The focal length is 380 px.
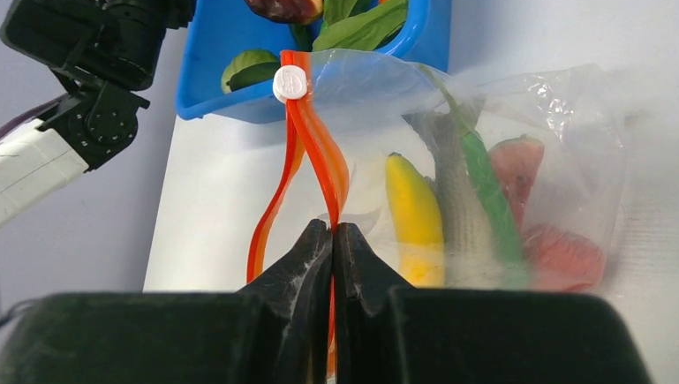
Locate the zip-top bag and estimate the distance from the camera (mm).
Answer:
[533,123], 345 mm

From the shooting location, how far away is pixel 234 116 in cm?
52.6

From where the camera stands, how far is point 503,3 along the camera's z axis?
0.389 m

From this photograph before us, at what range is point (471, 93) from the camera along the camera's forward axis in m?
0.390

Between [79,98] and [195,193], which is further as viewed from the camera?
[195,193]

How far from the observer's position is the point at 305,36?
21.80 inches

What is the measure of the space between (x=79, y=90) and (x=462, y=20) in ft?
1.301

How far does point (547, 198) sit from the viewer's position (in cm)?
32.4

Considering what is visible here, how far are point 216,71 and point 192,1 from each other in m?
0.139

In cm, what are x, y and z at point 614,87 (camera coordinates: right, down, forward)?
(23.0, -8.7, 31.2)

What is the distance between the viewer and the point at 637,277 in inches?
11.02

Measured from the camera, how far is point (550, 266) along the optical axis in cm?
31.3

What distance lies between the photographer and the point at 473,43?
401mm

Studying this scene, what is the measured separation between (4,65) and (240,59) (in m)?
0.405

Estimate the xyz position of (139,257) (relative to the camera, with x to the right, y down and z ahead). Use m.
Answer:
(-0.396, 0.129, 0.755)

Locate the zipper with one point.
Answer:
(321, 158)

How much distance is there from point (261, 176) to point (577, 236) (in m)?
0.418

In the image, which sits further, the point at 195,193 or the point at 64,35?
the point at 195,193

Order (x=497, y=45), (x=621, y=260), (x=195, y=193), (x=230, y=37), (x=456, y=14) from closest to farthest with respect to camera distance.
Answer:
(x=621, y=260) < (x=497, y=45) < (x=456, y=14) < (x=230, y=37) < (x=195, y=193)
